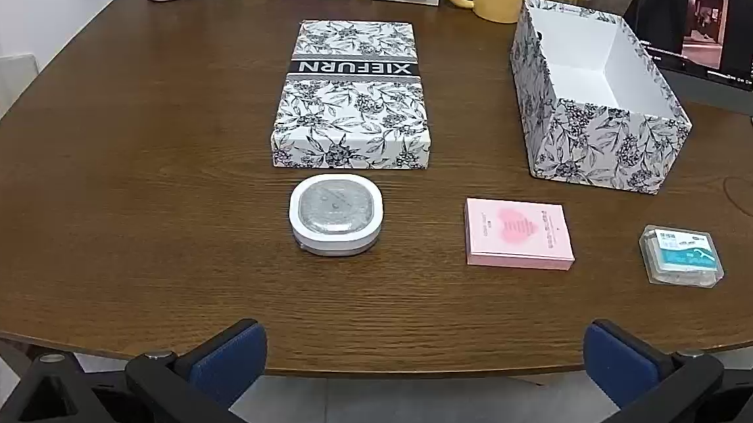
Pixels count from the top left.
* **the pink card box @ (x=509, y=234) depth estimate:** 42.8 centimeters.
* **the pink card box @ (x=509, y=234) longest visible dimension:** 9.5 centimeters.
